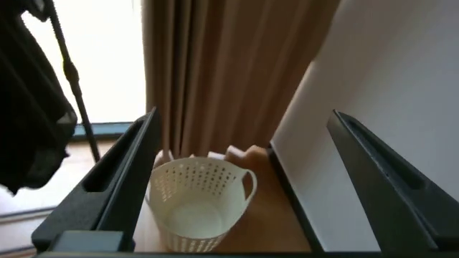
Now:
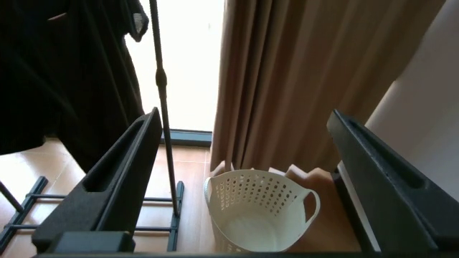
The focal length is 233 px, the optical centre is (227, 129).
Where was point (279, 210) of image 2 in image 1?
[221, 192]
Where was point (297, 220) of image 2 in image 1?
[238, 199]
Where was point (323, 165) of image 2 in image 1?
[259, 142]
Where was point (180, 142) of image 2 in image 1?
[110, 137]
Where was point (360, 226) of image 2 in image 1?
[292, 193]
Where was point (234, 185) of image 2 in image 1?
[174, 175]
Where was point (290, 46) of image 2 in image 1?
[217, 30]
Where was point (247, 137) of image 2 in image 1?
[182, 125]
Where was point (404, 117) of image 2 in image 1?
[321, 94]
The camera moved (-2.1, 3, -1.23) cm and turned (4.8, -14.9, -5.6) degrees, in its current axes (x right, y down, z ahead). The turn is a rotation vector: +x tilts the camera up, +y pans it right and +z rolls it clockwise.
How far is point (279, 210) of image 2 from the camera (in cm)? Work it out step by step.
Match in image 1: (221, 192)
Lens distortion: small
With the camera's turn undone = (221, 192) rotated by (-4.8, 14.9, 5.6) degrees = (276, 218)
Disparity in y = 218 − 210 = 8 px, too small to triangulate
Depth ≈ 117.3 cm
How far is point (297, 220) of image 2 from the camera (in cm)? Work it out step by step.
Match in image 1: (238, 199)
Lens distortion: small
With the camera's turn undone = (238, 199) rotated by (-4.8, 14.9, 5.6) degrees = (294, 229)
Disparity in y = 229 − 220 = 9 px, too small to triangulate
Depth ≈ 102.4 cm
